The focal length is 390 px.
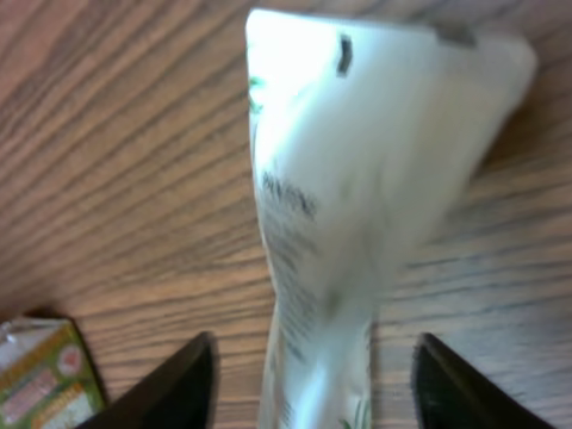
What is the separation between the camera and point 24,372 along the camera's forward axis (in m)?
0.18

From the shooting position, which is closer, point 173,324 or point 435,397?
point 435,397

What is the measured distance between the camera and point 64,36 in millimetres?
148

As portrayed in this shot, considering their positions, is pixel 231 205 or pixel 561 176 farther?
pixel 231 205

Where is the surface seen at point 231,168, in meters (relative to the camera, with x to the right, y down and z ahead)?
(-0.020, -0.017, 0.145)

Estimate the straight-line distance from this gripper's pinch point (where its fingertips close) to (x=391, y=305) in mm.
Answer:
59

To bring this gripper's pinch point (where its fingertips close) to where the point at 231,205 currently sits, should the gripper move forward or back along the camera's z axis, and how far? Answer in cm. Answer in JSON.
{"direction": "forward", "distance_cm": 5.6}

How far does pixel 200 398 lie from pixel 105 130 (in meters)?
0.12

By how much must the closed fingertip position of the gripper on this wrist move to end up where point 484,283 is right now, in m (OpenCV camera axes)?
(0.062, -0.011, 0.033)

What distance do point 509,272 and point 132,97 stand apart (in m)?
0.15

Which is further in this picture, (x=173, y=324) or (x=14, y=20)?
(x=173, y=324)

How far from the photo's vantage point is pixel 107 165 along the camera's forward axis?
0.16m

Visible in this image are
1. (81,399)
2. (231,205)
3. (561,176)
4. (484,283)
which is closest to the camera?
(561,176)

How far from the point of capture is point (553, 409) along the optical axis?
13.7 cm

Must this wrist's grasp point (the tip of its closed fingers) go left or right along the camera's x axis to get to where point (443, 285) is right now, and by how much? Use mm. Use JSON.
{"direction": "right", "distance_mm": 49}

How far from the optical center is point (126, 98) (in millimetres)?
148

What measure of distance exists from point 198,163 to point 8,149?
9.6 cm

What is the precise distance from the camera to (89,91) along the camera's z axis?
0.502 feet

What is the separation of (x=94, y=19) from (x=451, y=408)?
161 mm

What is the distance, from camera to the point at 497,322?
0.432ft

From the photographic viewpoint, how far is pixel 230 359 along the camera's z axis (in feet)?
0.60

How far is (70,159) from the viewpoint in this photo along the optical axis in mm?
169

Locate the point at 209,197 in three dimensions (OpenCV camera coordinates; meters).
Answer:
(-0.029, -0.007, 0.153)

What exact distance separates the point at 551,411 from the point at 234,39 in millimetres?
176

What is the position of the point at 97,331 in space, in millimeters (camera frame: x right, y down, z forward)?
(-98, 61, 209)

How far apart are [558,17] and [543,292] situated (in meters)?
0.08

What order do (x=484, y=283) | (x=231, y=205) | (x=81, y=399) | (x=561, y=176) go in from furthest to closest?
(x=81, y=399) → (x=231, y=205) → (x=484, y=283) → (x=561, y=176)
